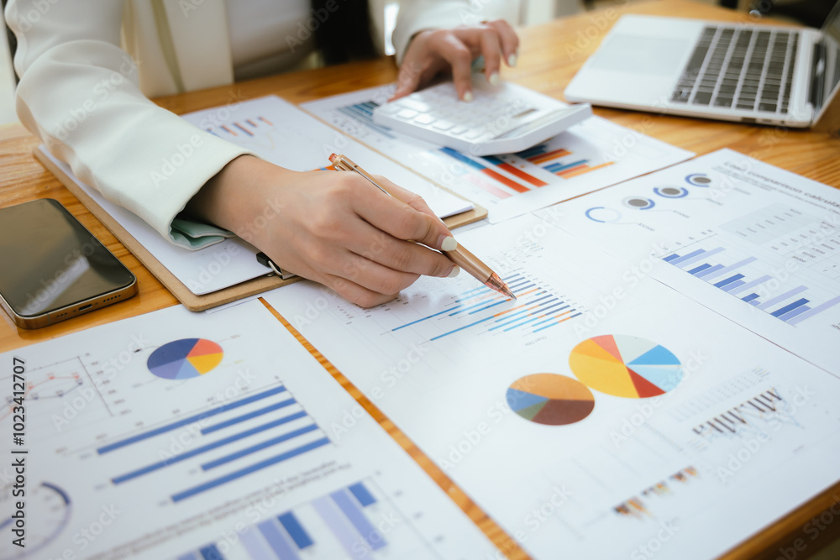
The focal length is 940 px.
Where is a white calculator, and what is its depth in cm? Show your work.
Position in the image: (480, 117)
Opposite edges: (373, 116), (586, 117)
Size in the image = sqrt((586 - 373)^2 + (117 - 116)^2) = 213 px
Actual size ≈ 18.2 cm
Depth = focal length * actual size / size in the image = 940 * 18.2 / 213 = 80.3 cm
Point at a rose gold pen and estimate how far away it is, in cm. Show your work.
Position in the image: (454, 254)
Opposite edges: (333, 154), (516, 298)
Size in the image = sqrt((516 - 333)^2 + (298 - 154)^2) = 233 px
Actual size ≈ 14.8 cm
Depth = focal length * actual size / size in the image = 940 * 14.8 / 233 = 59.7 cm
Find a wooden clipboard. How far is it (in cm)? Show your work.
Position in the image: (170, 277)
Opposite edges: (33, 153), (483, 217)
Size in the image = sqrt((483 - 33)^2 + (217 - 153)^2) = 455 px
Actual size ≈ 29.8 cm
Depth = focal length * actual size / size in the image = 940 * 29.8 / 455 = 61.6 cm
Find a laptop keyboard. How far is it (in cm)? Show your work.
Position in the image: (740, 69)
Opposite edges: (679, 79), (795, 59)
Size in the image = sqrt((795 - 679)^2 + (79 - 59)^2) = 118 px
Actual size ≈ 11.2 cm
Depth = focal length * actual size / size in the image = 940 * 11.2 / 118 = 89.2 cm
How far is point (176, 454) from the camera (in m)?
0.496
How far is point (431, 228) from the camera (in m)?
0.584
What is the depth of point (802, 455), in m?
0.495
